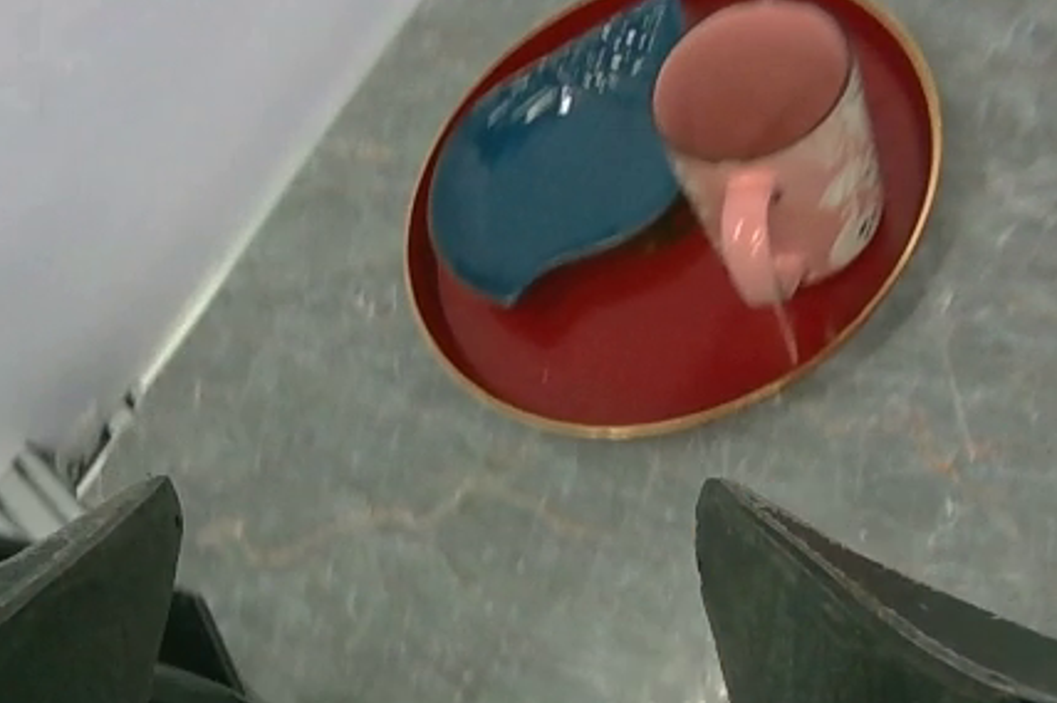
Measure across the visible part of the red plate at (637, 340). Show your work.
Physical span ≈ 29.9 cm
Edges: (413, 305), (933, 91)
Span in pixels = √((933 - 413)² + (305 - 91)²) = 562 px
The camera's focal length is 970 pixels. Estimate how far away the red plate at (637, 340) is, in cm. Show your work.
Depth = focal length × physical span / span in pixels = 970 × 29.9 / 562 = 51.6 cm
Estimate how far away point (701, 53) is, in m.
0.432
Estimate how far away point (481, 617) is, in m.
0.506
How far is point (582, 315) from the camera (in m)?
0.545
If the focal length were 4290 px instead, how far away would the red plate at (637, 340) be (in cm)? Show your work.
Depth = focal length × physical span / span in pixels = 4290 × 29.9 / 562 = 228.2 cm
